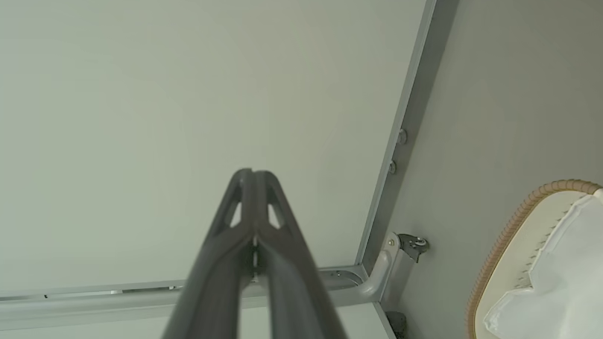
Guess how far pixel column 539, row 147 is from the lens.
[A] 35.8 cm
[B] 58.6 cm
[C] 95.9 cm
B

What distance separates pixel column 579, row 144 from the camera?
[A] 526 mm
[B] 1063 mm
A

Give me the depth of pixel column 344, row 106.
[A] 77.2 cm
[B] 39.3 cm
A

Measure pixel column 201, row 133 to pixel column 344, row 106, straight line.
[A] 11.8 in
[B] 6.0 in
A

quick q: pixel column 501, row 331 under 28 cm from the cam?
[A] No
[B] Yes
A

